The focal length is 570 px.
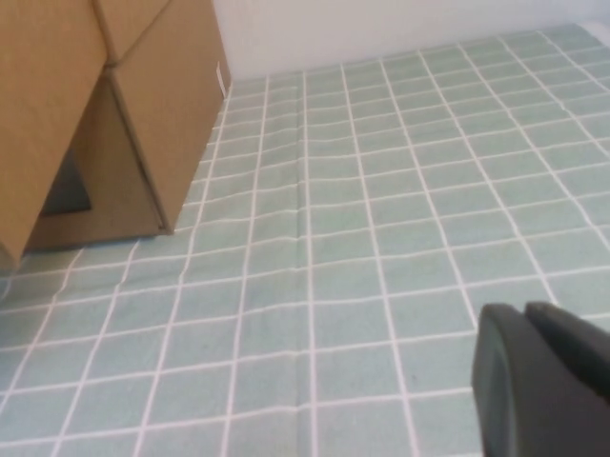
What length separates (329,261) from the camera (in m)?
0.409

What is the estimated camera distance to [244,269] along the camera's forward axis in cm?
41.8

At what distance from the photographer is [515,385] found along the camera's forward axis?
0.274 feet

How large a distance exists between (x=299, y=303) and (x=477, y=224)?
14.2cm

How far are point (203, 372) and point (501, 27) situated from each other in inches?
23.01

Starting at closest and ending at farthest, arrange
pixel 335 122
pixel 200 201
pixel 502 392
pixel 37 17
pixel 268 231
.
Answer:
pixel 502 392, pixel 37 17, pixel 268 231, pixel 200 201, pixel 335 122

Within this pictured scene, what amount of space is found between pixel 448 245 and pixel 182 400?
0.204 metres

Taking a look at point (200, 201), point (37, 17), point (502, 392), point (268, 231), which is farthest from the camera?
point (200, 201)

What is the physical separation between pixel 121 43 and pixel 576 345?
38.1cm

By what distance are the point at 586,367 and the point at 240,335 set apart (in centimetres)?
29.0

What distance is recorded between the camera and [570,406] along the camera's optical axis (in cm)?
7.9

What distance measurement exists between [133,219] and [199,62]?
0.227 metres

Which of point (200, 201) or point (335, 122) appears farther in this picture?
point (335, 122)

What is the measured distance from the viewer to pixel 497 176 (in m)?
0.459

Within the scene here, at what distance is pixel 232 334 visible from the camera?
0.366 meters

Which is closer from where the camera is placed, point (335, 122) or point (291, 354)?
point (291, 354)

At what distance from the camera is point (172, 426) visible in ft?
1.037

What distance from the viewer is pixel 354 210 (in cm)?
45.7

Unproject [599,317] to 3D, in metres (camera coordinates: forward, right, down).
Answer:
(0.324, 0.168, 0.046)

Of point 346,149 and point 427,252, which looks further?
point 346,149

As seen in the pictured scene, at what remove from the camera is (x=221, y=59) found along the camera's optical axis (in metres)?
0.708

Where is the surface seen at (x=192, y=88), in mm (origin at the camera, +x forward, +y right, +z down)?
(574, -104, -147)

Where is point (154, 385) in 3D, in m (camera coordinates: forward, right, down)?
(0.343, -0.084, 0.089)
